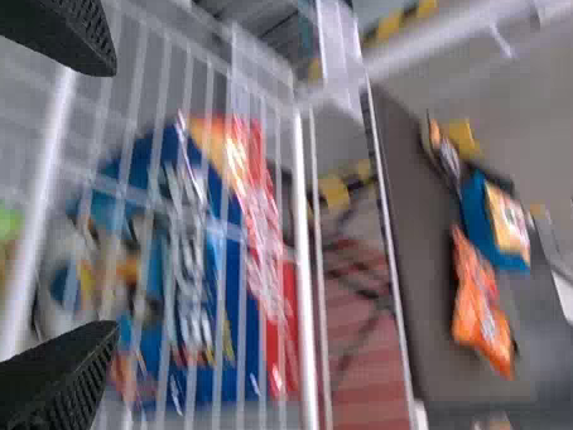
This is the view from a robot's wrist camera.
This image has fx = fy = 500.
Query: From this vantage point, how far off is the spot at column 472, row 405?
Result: 1.08 meters
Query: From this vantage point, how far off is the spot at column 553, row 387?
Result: 4.06 meters
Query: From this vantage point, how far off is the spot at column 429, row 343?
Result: 1.02 meters
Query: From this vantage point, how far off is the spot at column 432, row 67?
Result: 1.51 meters
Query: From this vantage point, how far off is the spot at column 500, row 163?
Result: 1.76 meters
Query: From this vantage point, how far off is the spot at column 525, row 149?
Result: 1.69 meters
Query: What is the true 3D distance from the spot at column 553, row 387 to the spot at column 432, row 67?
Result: 3.64 meters
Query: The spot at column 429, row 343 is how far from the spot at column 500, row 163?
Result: 1.00 meters
